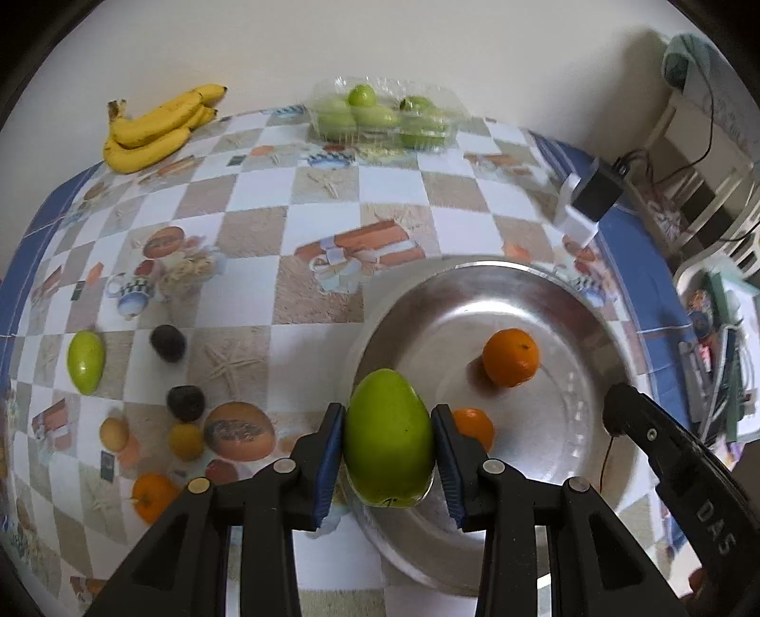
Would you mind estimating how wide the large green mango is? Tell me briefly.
roughly 3.3 centimeters
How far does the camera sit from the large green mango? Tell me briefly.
Around 9.7 centimeters.
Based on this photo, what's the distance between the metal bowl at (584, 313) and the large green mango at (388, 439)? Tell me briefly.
Straight line: 20.3 centimeters.
